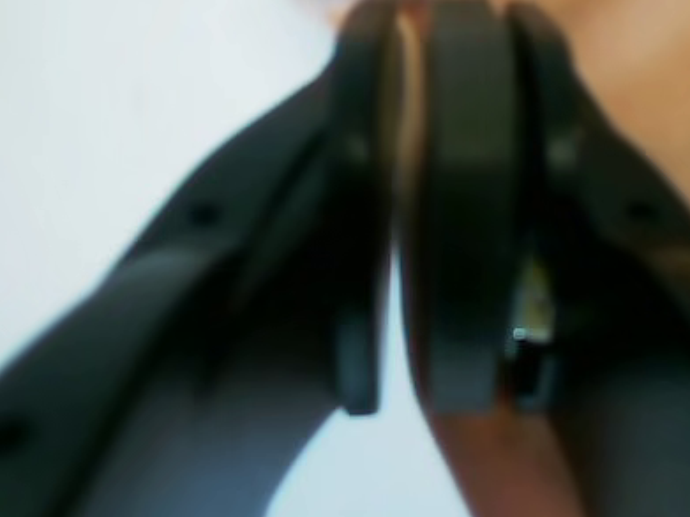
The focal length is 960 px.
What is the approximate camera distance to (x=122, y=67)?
0.198 m

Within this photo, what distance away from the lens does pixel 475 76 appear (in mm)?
91

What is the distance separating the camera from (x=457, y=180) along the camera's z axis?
0.286ft

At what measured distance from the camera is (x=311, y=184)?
9.0 cm

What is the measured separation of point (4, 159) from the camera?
9.53 inches

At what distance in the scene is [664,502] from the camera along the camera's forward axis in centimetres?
7.7

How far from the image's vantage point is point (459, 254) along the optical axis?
0.296ft

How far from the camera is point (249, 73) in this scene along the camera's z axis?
0.580 ft

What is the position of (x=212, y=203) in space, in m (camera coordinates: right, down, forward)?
(-0.012, -0.005, 0.088)

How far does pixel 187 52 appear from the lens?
0.605ft
